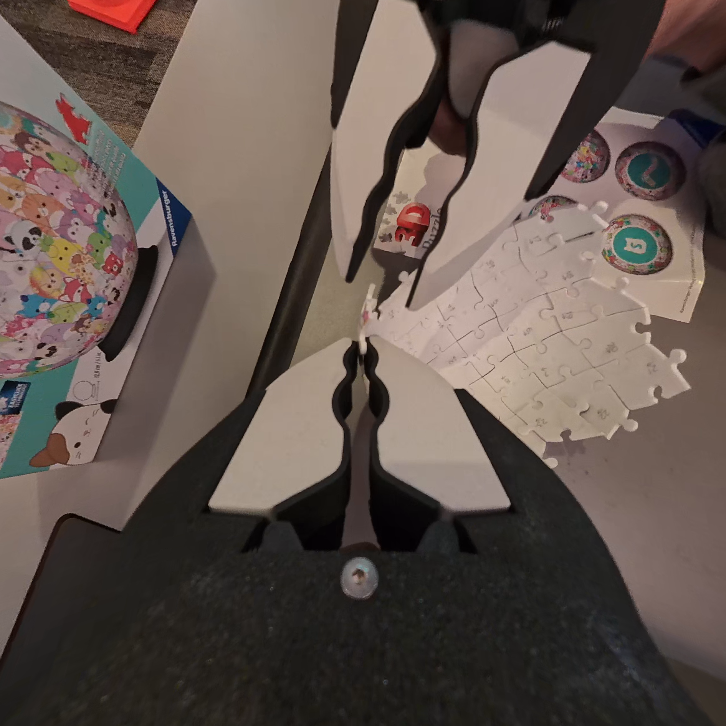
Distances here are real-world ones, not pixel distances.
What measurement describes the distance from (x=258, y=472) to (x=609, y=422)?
0.161 m

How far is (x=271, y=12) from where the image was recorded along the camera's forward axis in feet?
0.858

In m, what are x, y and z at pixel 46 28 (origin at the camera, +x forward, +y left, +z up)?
(1.163, 1.184, 1.247)

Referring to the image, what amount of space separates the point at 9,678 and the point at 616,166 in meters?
0.519

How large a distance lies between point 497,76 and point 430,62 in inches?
0.88

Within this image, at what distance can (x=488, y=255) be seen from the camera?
0.528 ft

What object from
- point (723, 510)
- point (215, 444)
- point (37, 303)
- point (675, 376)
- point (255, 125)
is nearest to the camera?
point (215, 444)

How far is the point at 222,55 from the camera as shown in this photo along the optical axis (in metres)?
0.258

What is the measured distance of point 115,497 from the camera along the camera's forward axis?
0.677 feet

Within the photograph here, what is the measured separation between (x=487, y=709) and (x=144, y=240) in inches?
10.24

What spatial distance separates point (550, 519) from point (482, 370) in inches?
5.27

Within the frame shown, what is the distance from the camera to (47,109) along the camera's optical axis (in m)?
0.138

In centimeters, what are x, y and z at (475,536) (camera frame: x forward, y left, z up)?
(5.8, -2.1, -3.3)

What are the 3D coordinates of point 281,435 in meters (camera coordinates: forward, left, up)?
(0.080, 0.021, -0.019)

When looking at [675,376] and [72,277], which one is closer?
[675,376]

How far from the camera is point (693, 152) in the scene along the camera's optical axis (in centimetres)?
21.5

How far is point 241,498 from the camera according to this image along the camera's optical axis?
65 millimetres

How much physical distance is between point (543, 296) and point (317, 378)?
0.434 feet

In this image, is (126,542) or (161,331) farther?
(161,331)

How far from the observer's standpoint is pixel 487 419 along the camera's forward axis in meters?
0.084

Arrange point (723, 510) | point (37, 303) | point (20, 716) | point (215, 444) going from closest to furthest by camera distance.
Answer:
1. point (20, 716)
2. point (215, 444)
3. point (37, 303)
4. point (723, 510)

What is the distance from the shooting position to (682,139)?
0.712ft
